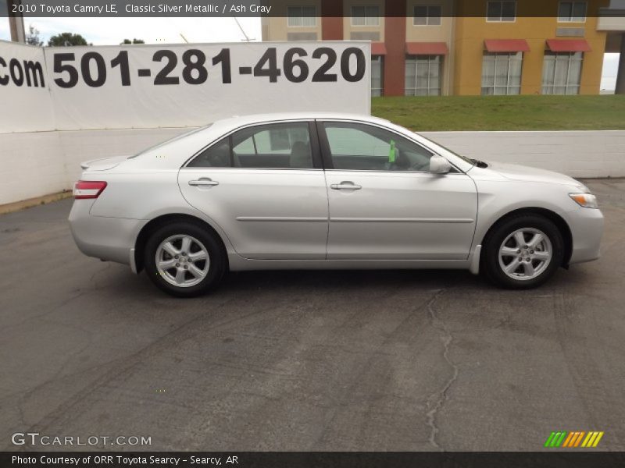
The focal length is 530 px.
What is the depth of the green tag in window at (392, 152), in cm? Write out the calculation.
Edges: (392, 140), (392, 162)
Real size ≈ 20.4 cm
Apparent size = 162 - 140 = 22 px
Distance = focal length · real size / apparent size = 530 · 20.4 / 22 = 491.5 cm
